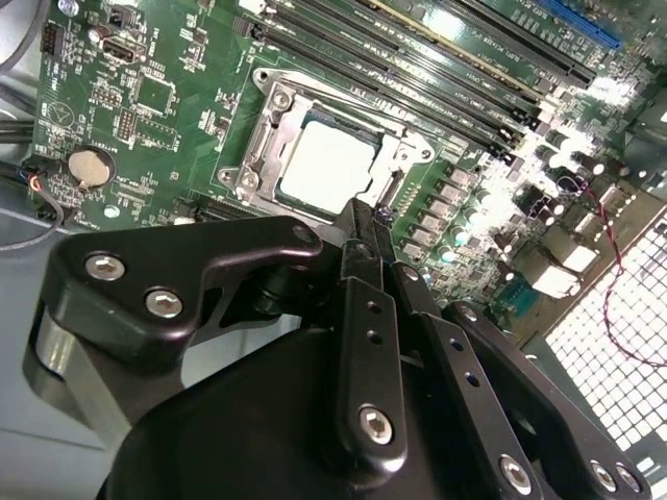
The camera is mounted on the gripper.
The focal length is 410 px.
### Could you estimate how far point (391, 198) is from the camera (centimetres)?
22.9

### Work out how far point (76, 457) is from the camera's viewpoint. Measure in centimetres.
14.3

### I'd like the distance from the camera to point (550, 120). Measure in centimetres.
21.6

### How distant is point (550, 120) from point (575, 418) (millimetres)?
175

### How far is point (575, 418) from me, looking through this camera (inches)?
3.5

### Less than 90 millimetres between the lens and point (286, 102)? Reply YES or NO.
NO

